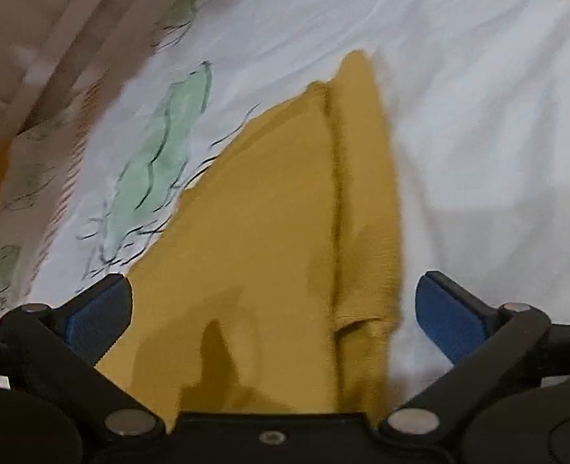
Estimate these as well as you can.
In this picture, how far from the camera is the surface at [530, 165]?
[A] 125 millimetres
[B] 67 millimetres
A
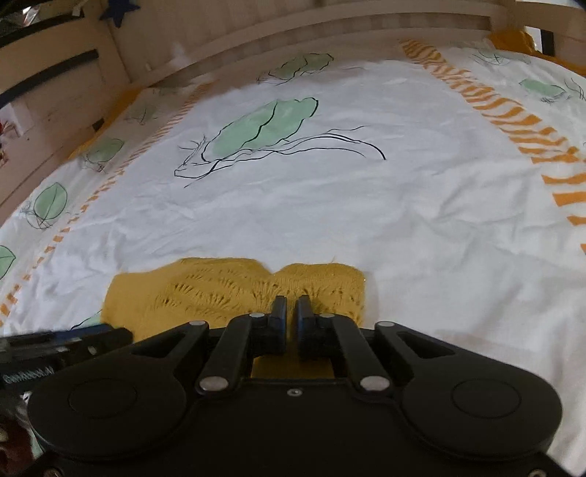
In this picture, how far from the camera is the surface at [66, 200]?
[A] 71 millimetres
[B] 142 millimetres
[C] 559 millimetres
[D] 282 millimetres
C
